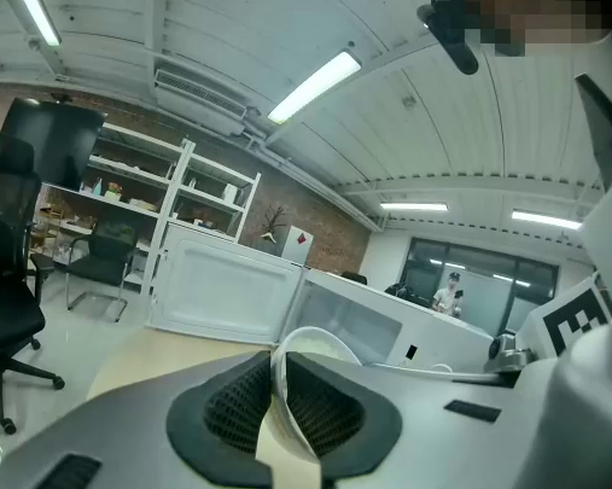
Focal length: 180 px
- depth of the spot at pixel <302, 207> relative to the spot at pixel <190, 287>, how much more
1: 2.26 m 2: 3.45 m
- 2
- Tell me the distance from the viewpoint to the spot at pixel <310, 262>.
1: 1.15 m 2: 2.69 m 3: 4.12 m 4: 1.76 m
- 3
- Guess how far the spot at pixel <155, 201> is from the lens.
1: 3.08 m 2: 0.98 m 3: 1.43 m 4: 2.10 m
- 4
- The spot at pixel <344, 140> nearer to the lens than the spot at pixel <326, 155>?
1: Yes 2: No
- 1
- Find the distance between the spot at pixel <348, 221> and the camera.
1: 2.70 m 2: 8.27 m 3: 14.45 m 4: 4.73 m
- 4
